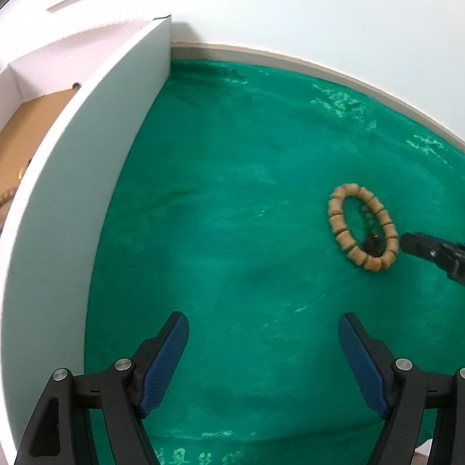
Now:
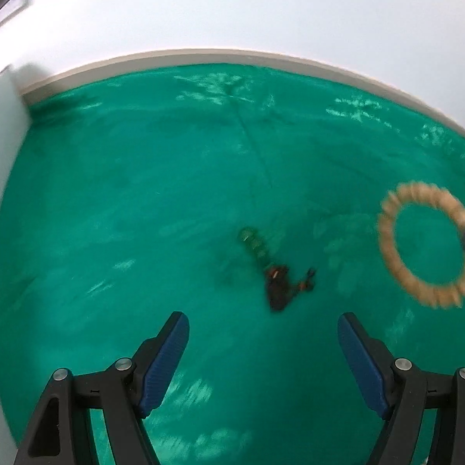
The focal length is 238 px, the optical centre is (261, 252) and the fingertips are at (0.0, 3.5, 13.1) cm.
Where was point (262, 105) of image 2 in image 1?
[368, 126]
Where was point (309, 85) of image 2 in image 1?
[399, 120]
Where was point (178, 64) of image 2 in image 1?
[315, 76]
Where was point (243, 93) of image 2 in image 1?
[357, 114]
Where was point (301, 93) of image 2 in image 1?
[393, 124]
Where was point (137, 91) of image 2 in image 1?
[281, 85]
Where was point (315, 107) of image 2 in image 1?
[400, 136]
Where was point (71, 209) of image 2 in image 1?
[230, 153]
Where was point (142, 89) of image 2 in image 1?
[285, 85]
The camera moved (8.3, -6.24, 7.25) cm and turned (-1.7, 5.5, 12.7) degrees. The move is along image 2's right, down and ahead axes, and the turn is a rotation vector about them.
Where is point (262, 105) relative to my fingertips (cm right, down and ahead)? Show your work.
Same point in image 1: (368, 126)
Lens distortion: too large to triangulate
Estimated depth: about 22.6 cm
Right of the camera: about 0.2 cm
Down from the camera: about -16.1 cm
From the fingertips = (right, down, depth) - fingertips = (0.2, -16.1, 22.6) - (0.0, 3.5, 13.1) = (0.2, -19.6, 9.5) cm
Would the fingertips close on that exact spot? no
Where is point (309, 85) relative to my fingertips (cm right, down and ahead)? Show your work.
Same point in image 1: (399, 120)
Lens distortion: too large to triangulate
Estimated depth: about 23.6 cm
Right of the camera: about 5.9 cm
Down from the camera: about -20.5 cm
From the fingertips = (right, down, depth) - fingertips = (5.9, -20.5, 23.6) - (0.0, 3.5, 13.1) = (5.9, -24.0, 10.5) cm
Would the fingertips close on that exact spot? no
